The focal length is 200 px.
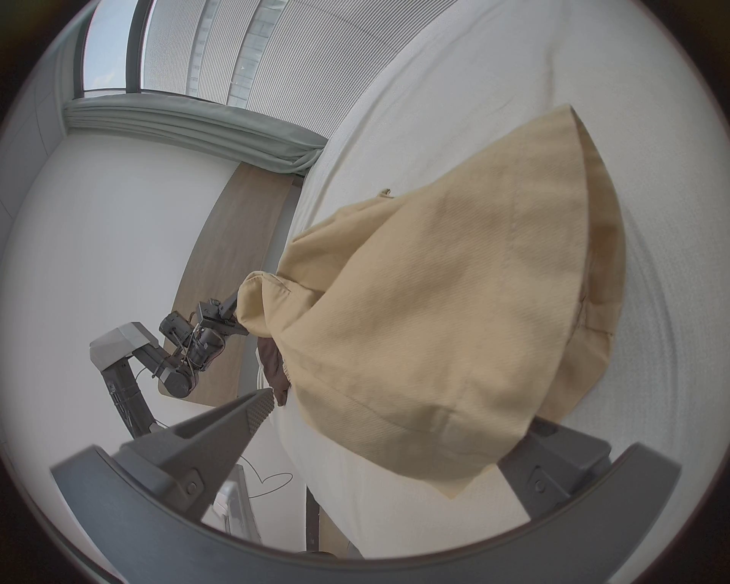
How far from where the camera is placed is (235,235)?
3.056 ft

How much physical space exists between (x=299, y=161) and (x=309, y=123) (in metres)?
0.251

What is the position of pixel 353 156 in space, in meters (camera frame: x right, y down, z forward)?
(-0.029, -0.342, 0.432)

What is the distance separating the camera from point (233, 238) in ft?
3.027

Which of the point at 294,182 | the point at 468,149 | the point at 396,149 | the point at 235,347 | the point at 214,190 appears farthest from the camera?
the point at 294,182

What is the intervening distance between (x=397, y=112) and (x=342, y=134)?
54.6 cm

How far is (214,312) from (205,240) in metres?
0.841

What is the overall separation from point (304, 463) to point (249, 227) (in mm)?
1118

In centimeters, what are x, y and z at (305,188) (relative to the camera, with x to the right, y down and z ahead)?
(-34.0, -60.3, 102.7)

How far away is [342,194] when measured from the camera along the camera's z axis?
1.359ft

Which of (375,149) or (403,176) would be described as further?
(375,149)

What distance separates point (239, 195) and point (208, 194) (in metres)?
0.204

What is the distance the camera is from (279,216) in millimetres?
1091

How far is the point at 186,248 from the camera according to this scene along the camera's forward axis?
0.802 m

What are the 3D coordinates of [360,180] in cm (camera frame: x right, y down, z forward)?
(-0.8, -21.3, 34.3)

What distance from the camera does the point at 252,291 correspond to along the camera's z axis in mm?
289

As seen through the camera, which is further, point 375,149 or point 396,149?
point 375,149

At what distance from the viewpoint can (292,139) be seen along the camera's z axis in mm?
958

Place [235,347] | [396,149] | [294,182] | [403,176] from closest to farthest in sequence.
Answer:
[403,176] < [396,149] < [235,347] < [294,182]

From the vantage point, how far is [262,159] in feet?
3.303

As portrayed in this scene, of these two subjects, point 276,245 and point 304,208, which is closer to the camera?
point 304,208

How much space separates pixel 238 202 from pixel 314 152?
561 millimetres

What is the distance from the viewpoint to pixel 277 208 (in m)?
1.091
